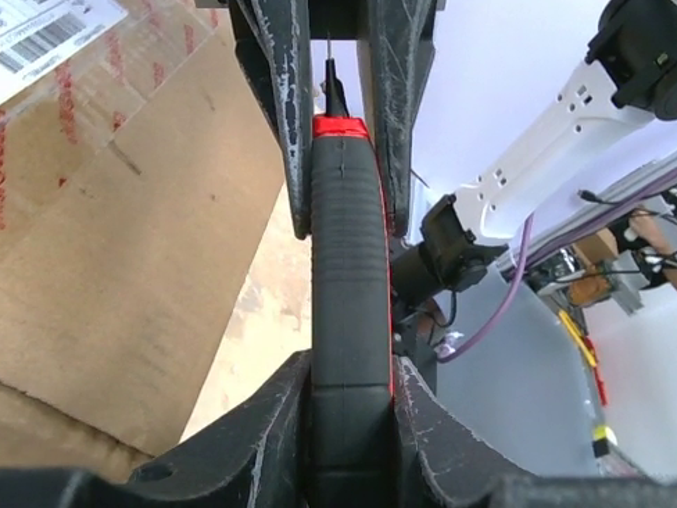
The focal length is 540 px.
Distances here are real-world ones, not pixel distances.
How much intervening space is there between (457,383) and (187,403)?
0.520 m

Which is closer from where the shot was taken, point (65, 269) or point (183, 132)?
point (65, 269)

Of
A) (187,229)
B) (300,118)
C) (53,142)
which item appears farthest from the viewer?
(187,229)

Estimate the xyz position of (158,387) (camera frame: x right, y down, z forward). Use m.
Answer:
(-0.053, 0.040, 0.164)

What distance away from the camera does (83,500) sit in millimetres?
38

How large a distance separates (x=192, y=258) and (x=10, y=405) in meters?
0.077

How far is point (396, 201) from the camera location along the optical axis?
0.412 ft

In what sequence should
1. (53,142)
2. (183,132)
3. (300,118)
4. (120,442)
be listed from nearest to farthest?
(300,118) < (120,442) < (53,142) < (183,132)

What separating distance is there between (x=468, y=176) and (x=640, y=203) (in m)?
0.273

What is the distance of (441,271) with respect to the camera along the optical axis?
0.574 meters

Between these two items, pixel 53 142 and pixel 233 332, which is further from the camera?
pixel 233 332

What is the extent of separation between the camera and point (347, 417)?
10.4 cm

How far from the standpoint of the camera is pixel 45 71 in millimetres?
198

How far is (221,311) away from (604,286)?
1.061 meters

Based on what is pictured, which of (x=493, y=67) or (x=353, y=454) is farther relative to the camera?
(x=493, y=67)

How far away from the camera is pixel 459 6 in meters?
0.721

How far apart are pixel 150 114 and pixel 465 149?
695 millimetres

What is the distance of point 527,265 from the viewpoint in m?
0.927

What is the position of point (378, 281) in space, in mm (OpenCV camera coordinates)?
(8, 6, 113)

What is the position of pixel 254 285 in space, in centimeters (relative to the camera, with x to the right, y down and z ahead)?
(-7.6, 2.9, 50.0)

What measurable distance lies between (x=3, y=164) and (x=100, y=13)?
102 millimetres

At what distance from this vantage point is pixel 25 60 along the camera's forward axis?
0.642 feet

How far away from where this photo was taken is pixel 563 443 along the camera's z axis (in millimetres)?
762
